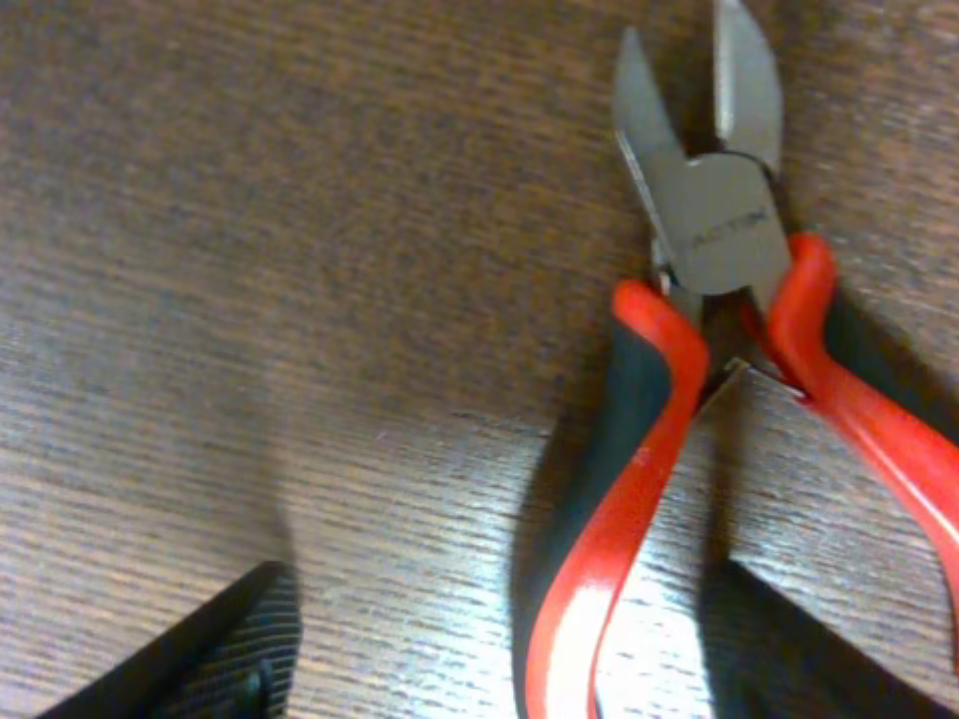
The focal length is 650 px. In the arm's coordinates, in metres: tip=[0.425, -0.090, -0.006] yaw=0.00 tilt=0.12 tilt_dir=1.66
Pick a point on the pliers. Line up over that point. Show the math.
Pliers: pixel (724, 248)
Where the gripper would land: (492, 580)
Gap right in the picture: about 0.027 m
Gap up in the picture: about 0.052 m
Picture right, in the arm's axes = (cos(yaw), sin(yaw)) = (cos(0.00), sin(0.00)) = (1.000, 0.000)
Picture up, in the arm's axes = (-sin(yaw), cos(yaw)) = (0.000, 1.000)
Move = gap right * picture right + gap up * picture up = 0.027 * (1.000, 0.000) + 0.052 * (0.000, 1.000) = (0.027, 0.052) m
New position = tip + move = (0.425, -0.090) + (0.027, 0.052) = (0.452, -0.038) m
Distance to move = sqrt(0.027^2 + 0.052^2) = 0.059 m
Lined up already (within 0.02 m)? 0.059 >= 0.02, so no
